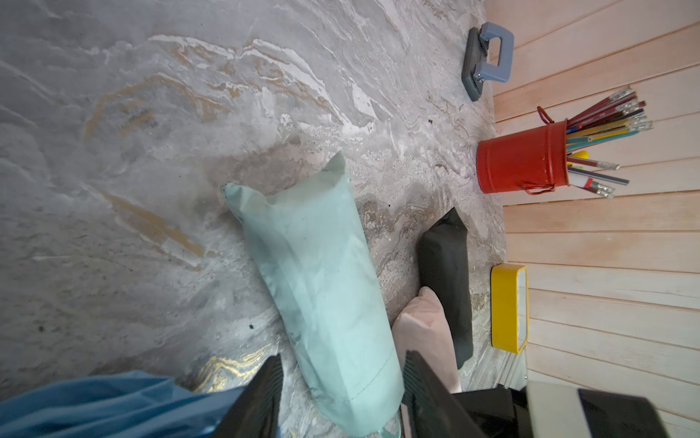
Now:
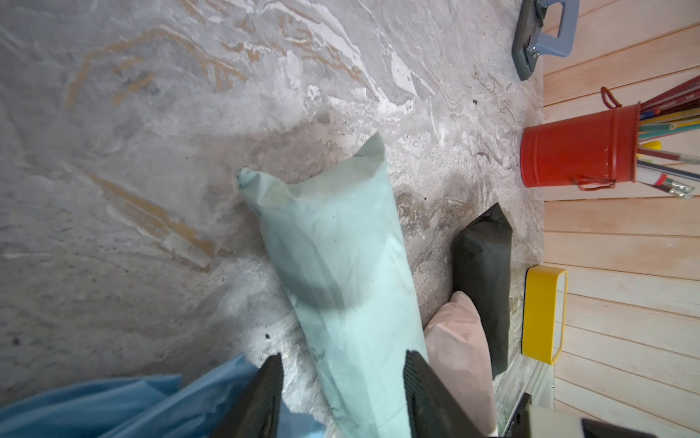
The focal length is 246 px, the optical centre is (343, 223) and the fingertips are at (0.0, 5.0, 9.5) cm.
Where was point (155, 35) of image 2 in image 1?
[154, 80]
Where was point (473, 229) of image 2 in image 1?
[433, 231]
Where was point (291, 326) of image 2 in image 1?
[272, 317]
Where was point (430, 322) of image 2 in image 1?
[399, 315]
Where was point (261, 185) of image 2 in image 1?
[243, 196]
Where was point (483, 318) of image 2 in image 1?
[447, 309]
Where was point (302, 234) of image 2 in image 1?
[277, 234]
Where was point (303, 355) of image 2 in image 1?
[284, 344]
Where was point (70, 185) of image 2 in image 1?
[86, 201]
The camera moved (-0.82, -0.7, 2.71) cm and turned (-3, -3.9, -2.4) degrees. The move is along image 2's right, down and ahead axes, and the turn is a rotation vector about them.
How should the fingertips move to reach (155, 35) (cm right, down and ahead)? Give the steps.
Same point in image 1: (154, 80)
Lens distortion: small
Without the rotation = (154, 80) rotated by (3, 3.9, 2.4) degrees = (180, 62)
Disparity in y = 62 - 35 = 27 px
Pixels from centre = 62 - 223 = -161 px
Depth = (focal length · move down - pixels from centre · move ahead) / disparity = (246 · (-0.7) - (-161) · 2.71) / 27 = (-172.2 - (-436.31)) / 27 = 264.11 / 27 = 9.8 cm
Right of the camera ≈ -7.5 cm
Down from the camera ≈ -7.1 cm
Offset = (right, down, depth) - fingertips = (-7.5, -7.1, 9.8) - (0.0, 5.0, 9.5) = (-7.5, -12.1, 0.3) cm
Would closing now pinch that exact spot? no
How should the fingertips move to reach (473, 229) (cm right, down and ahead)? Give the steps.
Same point in image 1: (433, 231)
Lens distortion: small
Without the rotation = (433, 231) rotated by (3, 3.9, 2.4) degrees = (452, 222)
Disparity in x = 452 - 473 = -21 px
Pixels from centre = 452 - 343 = 109 px
Depth = (focal length · move right - pixels from centre · move ahead) / disparity = (246 · (-0.82) - 109 · 2.71) / (-21) = (-201.72 - 295.39) / (-21) = -497.11 / (-21) = 23.7 cm
Right of the camera = (x - centre x) · depth / focal length = (473 - 343) · 23.7 / 246 = 12.5 cm
Down from the camera = (y - centre y) · depth / focal length = (229 - 223) · 23.7 / 246 = 0.6 cm
Offset = (right, down, depth) - fingertips = (12.5, 0.6, 23.7) - (0.0, 5.0, 9.5) = (12.5, -4.4, 14.2) cm
Would closing now pinch that exact spot? no
